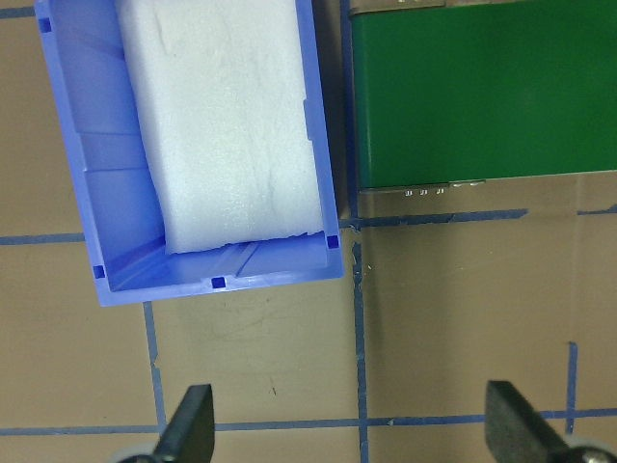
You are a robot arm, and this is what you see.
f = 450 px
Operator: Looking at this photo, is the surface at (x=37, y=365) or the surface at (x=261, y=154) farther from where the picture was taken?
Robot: The surface at (x=37, y=365) is the farther one.
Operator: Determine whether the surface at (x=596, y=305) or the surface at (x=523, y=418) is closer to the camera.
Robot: I'd say the surface at (x=523, y=418).
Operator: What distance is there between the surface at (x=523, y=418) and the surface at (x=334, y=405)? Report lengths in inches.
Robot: roughly 17.1 inches
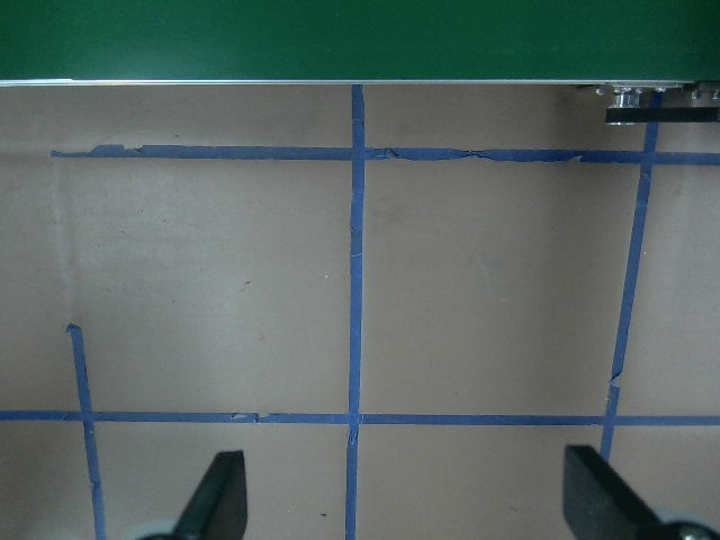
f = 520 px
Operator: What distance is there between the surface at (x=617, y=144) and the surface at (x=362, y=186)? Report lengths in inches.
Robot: roughly 8.3 inches
